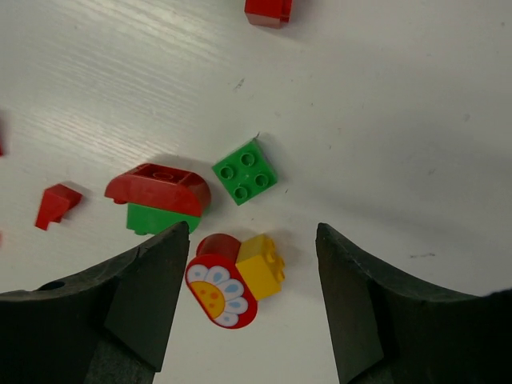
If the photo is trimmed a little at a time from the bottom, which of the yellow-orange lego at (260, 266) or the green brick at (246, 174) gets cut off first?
the yellow-orange lego
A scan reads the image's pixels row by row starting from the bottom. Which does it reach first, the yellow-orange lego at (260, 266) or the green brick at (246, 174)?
the yellow-orange lego
